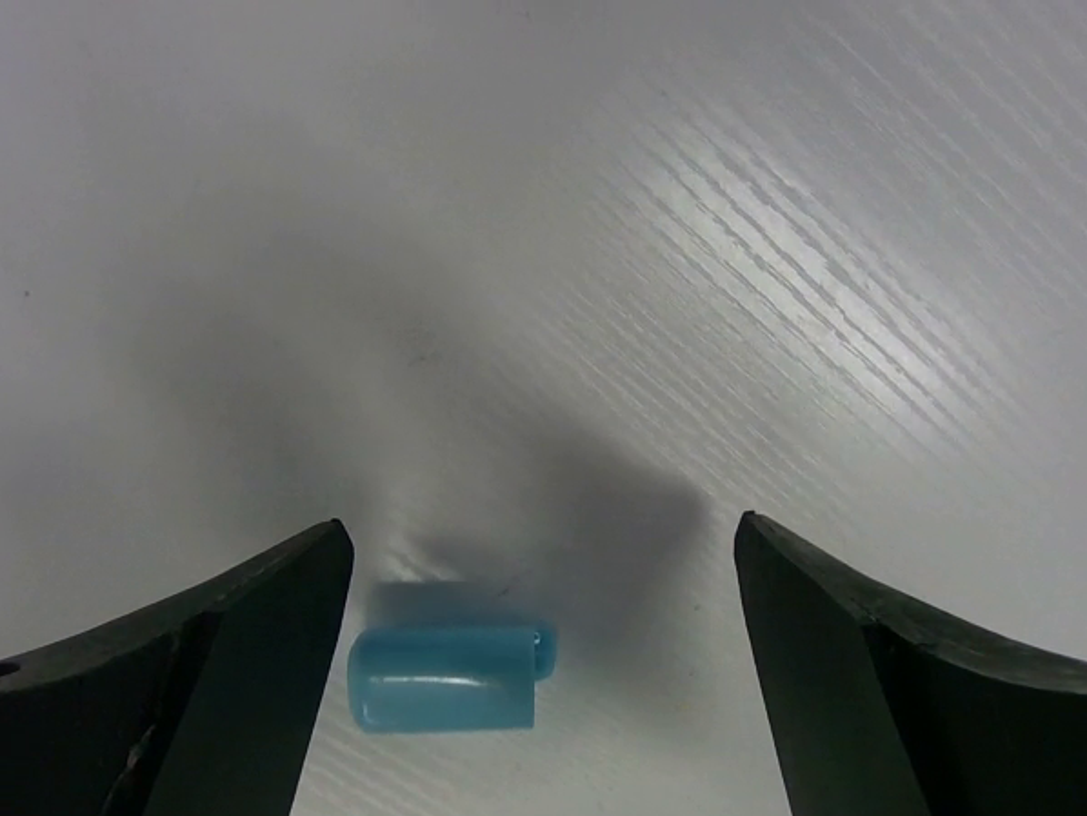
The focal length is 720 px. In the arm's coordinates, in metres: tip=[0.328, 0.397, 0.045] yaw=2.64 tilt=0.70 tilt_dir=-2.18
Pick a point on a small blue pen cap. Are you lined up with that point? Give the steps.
Small blue pen cap: pixel (420, 680)
Where the gripper would land if it went straight down: (538, 516)
Error right in the picture ≈ -0.027 m
Error up in the picture ≈ -0.033 m
Picture right, in the arm's axes = (cos(yaw), sin(yaw)) = (cos(2.64), sin(2.64)) = (-0.877, 0.481)
Picture up, in the arm's axes = (-sin(yaw), cos(yaw)) = (-0.481, -0.877)
Move = error right × picture right + error up × picture up = -0.027 × (-0.877, 0.481) + (-0.033) × (-0.481, -0.877) = (0.040, 0.016) m
New position = tip + move = (0.328, 0.397) + (0.040, 0.016) = (0.368, 0.413) m
Length of the move = √(0.040² + 0.016²) = 0.043 m
Lined up (within 0.02 m)? 0.043 ≥ 0.02, so no
